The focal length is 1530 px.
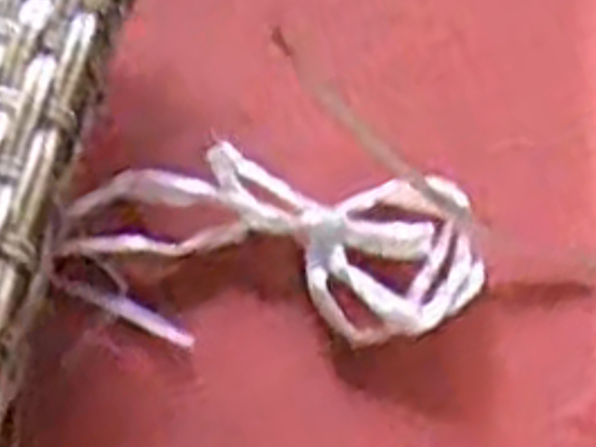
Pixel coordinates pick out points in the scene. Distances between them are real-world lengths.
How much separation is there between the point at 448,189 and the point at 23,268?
0.534 metres

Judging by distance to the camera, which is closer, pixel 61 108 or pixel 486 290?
pixel 61 108

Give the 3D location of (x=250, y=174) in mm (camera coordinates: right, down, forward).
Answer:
(-28, -29, 910)

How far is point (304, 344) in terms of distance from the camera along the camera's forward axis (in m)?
0.853

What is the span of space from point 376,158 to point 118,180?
0.522 feet

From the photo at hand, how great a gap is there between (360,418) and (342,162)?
0.601 ft

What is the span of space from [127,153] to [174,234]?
0.080 m

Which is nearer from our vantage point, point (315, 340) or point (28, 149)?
point (28, 149)

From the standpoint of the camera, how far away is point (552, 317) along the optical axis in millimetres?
903

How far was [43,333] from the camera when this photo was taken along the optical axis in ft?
2.727

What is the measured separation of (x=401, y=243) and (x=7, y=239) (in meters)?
0.494

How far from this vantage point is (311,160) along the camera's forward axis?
3.100 ft

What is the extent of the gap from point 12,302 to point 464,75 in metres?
0.632

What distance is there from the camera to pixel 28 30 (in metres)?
0.477

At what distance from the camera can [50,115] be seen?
0.457 m

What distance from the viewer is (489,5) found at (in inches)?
41.47

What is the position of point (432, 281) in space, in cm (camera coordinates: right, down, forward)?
(7.8, 3.4, 88.6)

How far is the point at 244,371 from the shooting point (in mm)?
839

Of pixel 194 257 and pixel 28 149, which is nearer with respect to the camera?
pixel 28 149

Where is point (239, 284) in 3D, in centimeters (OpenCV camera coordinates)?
(-3.3, 3.5, 87.2)

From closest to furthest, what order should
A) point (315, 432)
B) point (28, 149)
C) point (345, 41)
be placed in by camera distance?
1. point (28, 149)
2. point (315, 432)
3. point (345, 41)

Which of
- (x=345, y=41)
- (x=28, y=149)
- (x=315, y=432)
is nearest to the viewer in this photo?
(x=28, y=149)

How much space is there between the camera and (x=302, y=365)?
84.5 cm
